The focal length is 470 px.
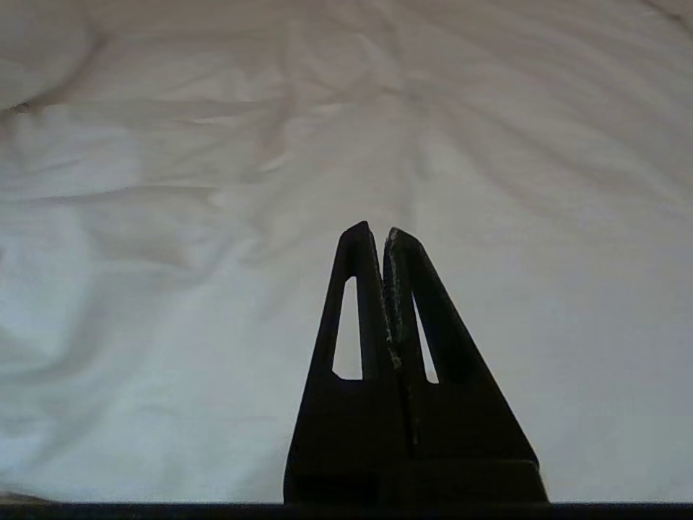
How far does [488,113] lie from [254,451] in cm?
35.7

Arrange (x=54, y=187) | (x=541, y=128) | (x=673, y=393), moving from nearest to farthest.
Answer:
(x=673, y=393), (x=541, y=128), (x=54, y=187)

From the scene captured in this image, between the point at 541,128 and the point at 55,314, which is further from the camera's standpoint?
the point at 541,128

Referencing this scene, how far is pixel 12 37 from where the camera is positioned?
55.3 cm

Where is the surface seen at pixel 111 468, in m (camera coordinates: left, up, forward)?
(0.156, -0.138, 0.308)

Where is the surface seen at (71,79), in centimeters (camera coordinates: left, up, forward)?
(38.4, 25.3, 64.9)

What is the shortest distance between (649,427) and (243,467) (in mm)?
263

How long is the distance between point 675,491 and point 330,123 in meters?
0.394

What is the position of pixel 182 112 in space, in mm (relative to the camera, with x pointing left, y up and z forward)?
(207, 187, 589)

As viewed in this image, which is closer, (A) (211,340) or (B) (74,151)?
(A) (211,340)

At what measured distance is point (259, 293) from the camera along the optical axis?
1.138ft

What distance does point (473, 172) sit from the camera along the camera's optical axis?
0.371 m

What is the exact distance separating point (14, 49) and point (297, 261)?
1.588ft

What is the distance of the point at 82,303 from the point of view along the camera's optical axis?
323 mm

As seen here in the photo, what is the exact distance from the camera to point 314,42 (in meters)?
0.742

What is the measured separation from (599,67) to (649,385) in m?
0.348

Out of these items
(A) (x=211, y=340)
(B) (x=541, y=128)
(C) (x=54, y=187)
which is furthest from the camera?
(C) (x=54, y=187)

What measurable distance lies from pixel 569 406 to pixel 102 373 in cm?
31.5

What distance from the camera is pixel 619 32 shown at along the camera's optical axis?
573mm

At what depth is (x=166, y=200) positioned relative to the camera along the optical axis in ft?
1.295

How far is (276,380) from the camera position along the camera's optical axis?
0.333 metres

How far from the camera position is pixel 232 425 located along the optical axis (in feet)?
1.081
